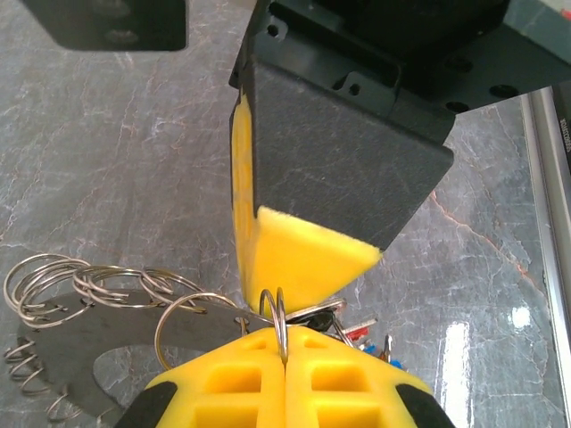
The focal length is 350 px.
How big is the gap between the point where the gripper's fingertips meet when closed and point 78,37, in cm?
10.7

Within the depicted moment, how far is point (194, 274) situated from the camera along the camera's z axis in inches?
9.50

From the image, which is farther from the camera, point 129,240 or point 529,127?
point 529,127

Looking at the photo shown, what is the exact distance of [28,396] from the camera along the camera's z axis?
0.196 metres

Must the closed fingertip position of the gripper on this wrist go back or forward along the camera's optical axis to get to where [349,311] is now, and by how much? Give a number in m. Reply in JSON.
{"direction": "forward", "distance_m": 0.133}

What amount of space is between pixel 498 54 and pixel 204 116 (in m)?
0.291

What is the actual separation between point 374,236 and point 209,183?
217mm

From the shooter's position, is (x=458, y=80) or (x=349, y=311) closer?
(x=458, y=80)

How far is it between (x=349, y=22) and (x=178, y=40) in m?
0.056

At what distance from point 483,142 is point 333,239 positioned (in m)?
0.297

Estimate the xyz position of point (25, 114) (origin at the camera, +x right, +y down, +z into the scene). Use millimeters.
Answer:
(-246, -97, 335)

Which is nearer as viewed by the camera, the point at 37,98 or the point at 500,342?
the point at 500,342

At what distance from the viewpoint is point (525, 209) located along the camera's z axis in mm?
275

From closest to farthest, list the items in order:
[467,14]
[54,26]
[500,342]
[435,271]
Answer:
[467,14]
[54,26]
[500,342]
[435,271]

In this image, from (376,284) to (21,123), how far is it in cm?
34.8

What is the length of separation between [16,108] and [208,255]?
0.262 m

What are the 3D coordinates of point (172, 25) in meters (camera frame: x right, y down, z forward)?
(-0.033, -0.057, 0.105)

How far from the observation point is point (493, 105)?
34.8cm

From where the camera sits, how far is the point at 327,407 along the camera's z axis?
59mm

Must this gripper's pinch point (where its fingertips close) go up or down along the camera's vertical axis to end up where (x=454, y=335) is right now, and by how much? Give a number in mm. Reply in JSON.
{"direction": "down", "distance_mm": 41}

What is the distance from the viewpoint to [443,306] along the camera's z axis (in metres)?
0.229

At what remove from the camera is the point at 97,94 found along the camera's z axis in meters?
0.353

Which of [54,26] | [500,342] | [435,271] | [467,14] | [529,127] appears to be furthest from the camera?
[529,127]

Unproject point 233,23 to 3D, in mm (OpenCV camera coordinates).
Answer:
(-60, -239, 436)

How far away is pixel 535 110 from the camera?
1.135 feet

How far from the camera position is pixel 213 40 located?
1.355ft

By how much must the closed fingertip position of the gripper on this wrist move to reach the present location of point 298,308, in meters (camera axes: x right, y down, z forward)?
(0.004, -0.008, 0.009)
